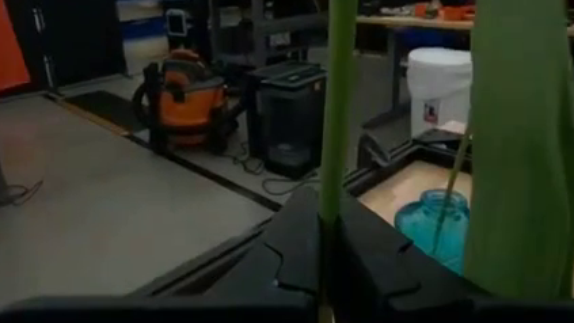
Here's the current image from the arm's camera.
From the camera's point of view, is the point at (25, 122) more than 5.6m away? no
